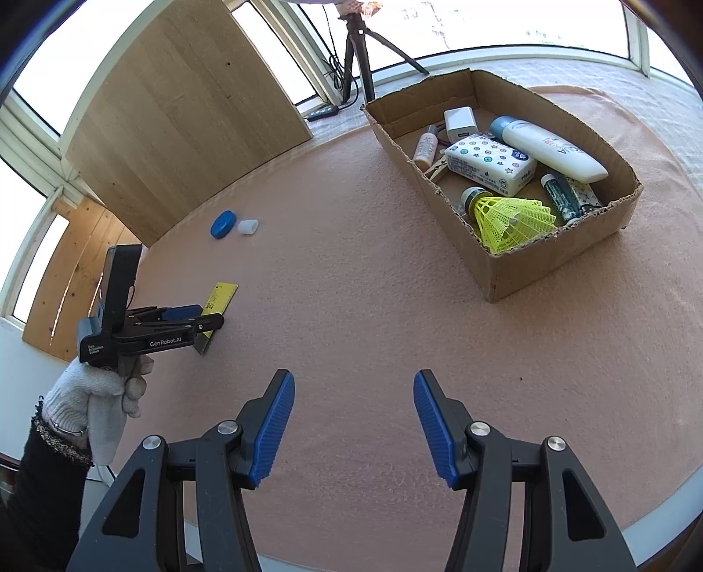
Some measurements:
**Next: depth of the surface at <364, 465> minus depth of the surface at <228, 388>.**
-0.088 m

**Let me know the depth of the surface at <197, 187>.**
0.442 m

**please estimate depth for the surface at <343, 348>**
0.225 m

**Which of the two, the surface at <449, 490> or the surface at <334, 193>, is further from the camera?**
The surface at <334, 193>

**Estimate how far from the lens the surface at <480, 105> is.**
0.256 m

